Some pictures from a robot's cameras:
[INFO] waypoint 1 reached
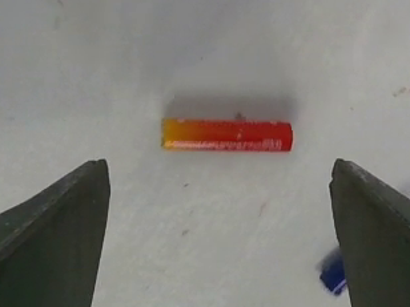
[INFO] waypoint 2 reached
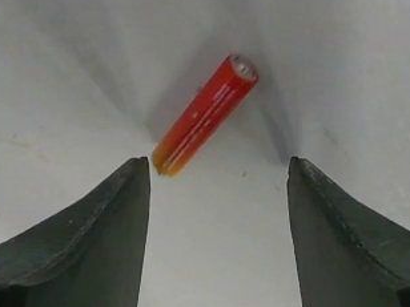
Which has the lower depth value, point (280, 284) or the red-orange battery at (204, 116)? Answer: The red-orange battery at (204, 116)
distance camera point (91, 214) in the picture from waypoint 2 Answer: 10.3 cm
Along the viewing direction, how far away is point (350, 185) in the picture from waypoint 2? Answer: 15.3 cm
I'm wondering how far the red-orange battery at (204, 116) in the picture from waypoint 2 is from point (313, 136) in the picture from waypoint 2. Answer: 3.1 cm
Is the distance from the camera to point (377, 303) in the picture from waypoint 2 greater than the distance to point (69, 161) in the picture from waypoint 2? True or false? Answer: False
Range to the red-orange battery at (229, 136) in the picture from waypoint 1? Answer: 17.0 cm
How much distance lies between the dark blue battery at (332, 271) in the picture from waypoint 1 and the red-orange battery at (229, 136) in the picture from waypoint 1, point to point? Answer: 7.3 cm
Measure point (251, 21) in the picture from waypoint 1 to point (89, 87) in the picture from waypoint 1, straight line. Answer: 5.6 cm
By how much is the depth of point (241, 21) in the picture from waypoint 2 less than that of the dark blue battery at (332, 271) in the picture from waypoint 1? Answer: 7.2 cm
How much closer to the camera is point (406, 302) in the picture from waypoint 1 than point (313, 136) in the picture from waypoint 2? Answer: 5.6 cm
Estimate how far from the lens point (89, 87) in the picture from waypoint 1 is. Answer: 16.7 cm
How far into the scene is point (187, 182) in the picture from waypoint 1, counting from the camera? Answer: 18.5 cm
